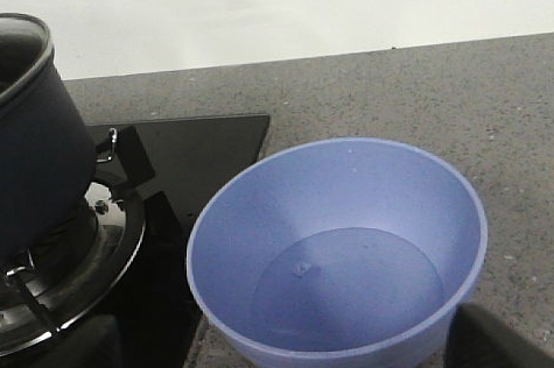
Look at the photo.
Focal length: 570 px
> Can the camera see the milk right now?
No.
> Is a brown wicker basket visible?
No.
